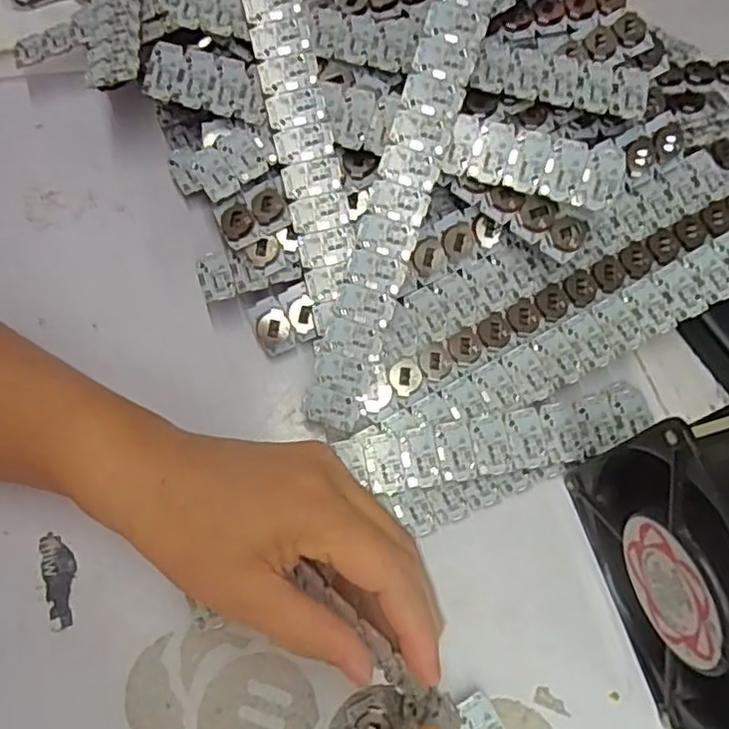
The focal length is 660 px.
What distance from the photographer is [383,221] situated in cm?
33.2

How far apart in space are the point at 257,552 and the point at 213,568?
1.8 cm

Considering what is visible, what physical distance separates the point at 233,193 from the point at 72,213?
0.115 metres

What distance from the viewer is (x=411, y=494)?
0.331m

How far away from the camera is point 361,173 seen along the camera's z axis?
0.347m

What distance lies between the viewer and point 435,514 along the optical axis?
1.089 feet

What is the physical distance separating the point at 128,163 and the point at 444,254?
0.204 m

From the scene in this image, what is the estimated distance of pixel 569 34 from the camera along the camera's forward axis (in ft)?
1.214

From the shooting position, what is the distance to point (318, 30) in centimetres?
34.7

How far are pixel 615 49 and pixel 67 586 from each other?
399 mm

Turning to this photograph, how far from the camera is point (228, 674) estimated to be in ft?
1.005

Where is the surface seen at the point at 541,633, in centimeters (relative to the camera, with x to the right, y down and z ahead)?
(8.4, 13.0, 32.2)

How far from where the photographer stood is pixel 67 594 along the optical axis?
31.5cm

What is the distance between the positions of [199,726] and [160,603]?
5.8cm

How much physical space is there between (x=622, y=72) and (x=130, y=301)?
0.966 ft

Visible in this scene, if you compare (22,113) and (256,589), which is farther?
(22,113)

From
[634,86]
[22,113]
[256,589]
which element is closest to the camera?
[256,589]

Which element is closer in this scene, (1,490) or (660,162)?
(1,490)

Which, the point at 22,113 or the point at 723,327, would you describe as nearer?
the point at 723,327

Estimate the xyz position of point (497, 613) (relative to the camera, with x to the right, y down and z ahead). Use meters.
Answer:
(0.064, 0.122, 0.324)

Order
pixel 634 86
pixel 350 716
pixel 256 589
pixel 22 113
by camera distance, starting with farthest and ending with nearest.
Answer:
pixel 22 113
pixel 634 86
pixel 350 716
pixel 256 589

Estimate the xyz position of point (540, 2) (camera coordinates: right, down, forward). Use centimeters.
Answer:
(9.8, -20.4, 37.5)

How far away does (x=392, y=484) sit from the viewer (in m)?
0.330
